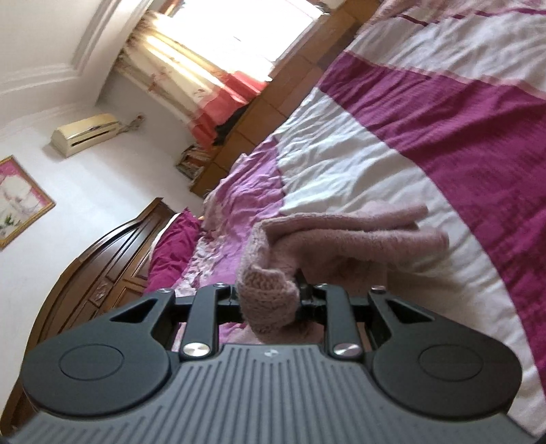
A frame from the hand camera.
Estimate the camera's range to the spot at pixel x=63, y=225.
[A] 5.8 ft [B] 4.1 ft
B
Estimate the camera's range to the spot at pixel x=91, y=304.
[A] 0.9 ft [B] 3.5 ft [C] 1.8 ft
B
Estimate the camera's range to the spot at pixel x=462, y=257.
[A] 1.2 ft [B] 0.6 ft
B
